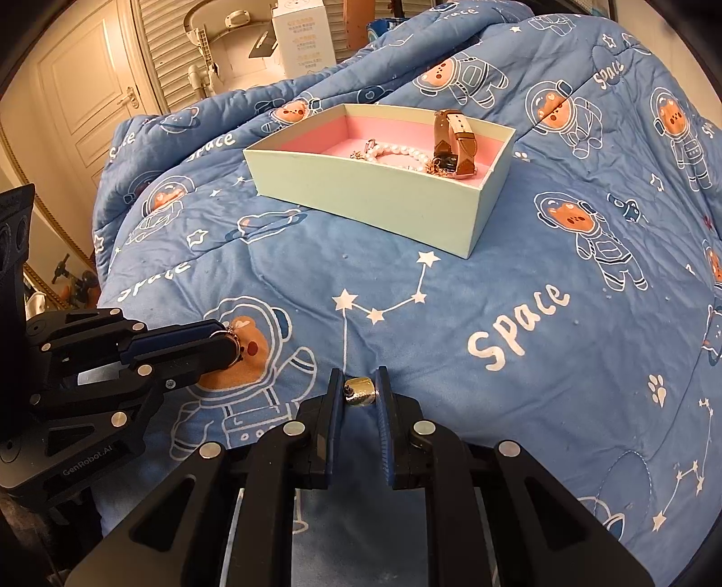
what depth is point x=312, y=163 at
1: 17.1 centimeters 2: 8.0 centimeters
1
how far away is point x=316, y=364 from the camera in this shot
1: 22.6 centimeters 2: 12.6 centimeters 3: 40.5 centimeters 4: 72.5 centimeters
2
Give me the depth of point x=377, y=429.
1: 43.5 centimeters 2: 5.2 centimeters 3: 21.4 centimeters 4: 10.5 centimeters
4
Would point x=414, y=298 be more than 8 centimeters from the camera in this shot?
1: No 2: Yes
2
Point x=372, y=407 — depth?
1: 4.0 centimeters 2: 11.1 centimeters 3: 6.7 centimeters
2
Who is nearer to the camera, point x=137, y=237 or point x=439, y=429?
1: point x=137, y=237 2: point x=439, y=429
2
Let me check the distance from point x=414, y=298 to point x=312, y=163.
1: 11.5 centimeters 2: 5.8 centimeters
1
